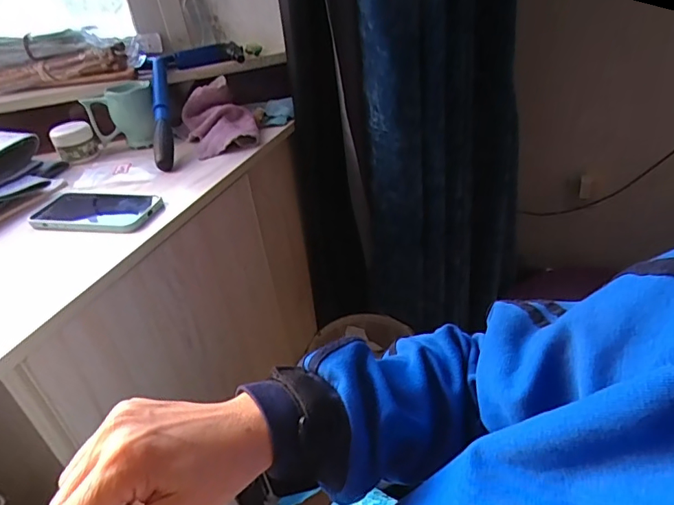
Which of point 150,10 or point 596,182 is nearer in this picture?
point 150,10

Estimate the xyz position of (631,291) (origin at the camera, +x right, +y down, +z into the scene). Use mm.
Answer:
(159, 21, 262)

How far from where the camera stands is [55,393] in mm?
489

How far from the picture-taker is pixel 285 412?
291mm

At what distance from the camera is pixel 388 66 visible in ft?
2.368

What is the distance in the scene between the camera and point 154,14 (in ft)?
2.777

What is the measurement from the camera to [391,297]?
1.070 metres

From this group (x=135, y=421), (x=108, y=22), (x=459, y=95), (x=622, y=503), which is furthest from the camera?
(x=108, y=22)

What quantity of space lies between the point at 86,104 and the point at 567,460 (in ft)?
2.678

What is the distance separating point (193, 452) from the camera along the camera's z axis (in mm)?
247

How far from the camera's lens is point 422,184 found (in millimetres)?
863

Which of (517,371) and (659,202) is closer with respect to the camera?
(517,371)

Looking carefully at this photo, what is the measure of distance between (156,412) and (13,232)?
47.9cm

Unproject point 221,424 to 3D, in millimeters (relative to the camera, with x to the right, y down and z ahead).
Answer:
(-64, 95, 268)

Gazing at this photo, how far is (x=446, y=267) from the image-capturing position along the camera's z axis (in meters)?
1.006

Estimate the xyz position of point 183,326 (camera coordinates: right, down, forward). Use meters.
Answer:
(-0.209, 0.100, 0.659)

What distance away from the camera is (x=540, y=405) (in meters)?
0.298

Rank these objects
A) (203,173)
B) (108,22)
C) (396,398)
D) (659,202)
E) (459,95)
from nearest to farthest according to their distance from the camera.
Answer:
(396,398) < (203,173) < (459,95) < (108,22) < (659,202)

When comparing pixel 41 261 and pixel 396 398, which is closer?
pixel 396 398

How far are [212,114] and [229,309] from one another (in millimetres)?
322

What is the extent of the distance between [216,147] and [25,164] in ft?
0.904

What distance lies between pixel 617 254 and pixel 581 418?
1.270 metres

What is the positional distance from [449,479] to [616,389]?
0.338 ft
